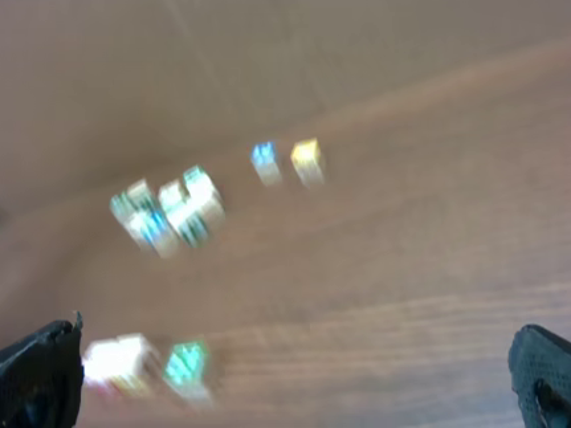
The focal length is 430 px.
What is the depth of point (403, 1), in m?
0.542
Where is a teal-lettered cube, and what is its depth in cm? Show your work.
Position in the image: (184, 374)
Edges: (186, 343), (186, 399)
Size in the image = 399 - 343 = 56 px
Actual size ≈ 4.8 cm
Distance = focal length * actual size / size in the image = 430 * 4.8 / 56 = 36.9 cm
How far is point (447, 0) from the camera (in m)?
0.533
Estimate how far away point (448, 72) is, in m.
0.584
